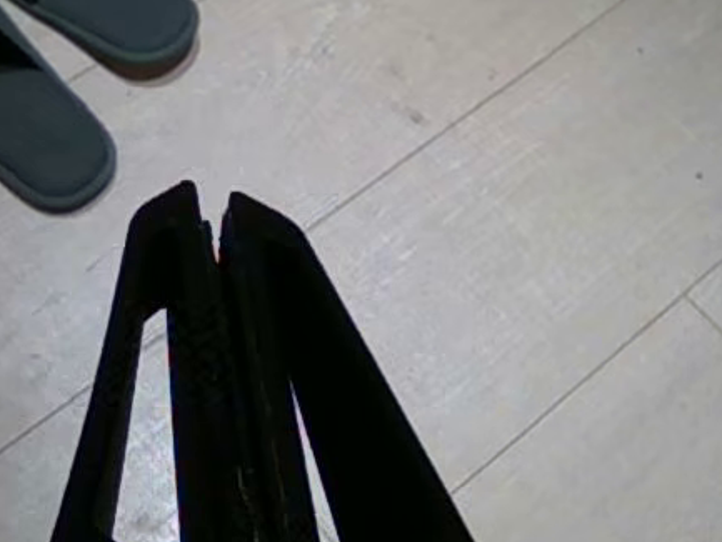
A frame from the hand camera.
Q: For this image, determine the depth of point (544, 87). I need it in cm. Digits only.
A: 87.1
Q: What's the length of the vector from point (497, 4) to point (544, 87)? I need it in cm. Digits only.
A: 8.1
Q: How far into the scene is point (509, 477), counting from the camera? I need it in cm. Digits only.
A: 74.0
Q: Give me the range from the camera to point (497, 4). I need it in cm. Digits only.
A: 89.3
